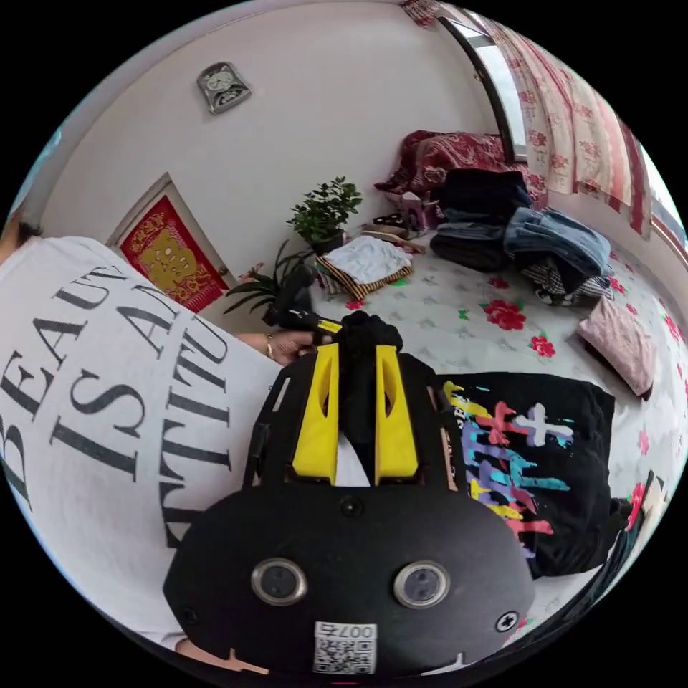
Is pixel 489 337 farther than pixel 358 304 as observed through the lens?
No

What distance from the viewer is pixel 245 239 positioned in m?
1.253

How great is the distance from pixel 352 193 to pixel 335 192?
0.119m

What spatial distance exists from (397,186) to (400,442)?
1.660 metres

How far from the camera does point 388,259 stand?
0.807 m

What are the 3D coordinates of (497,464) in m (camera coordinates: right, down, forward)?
(0.298, 0.221, 0.285)

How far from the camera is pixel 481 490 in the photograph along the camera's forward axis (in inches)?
10.53

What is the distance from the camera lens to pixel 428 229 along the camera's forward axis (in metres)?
1.057

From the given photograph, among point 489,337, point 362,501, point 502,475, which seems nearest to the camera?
point 362,501

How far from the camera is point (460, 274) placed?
28.01 inches

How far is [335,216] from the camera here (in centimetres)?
97.8

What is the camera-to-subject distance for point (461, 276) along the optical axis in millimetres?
701

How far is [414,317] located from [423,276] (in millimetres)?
262

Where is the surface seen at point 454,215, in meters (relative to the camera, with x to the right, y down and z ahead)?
(0.478, -0.585, 0.679)

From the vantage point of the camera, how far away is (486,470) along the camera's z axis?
288 mm

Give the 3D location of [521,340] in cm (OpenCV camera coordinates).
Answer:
(50.7, -3.0, 44.3)

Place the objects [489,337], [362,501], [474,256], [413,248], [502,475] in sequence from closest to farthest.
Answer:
[362,501]
[502,475]
[489,337]
[474,256]
[413,248]

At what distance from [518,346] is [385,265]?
58.9 centimetres

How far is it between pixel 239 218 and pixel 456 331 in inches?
60.12

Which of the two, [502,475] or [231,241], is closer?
[502,475]

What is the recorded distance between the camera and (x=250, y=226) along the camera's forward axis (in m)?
1.204

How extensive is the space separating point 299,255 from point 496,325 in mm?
1241
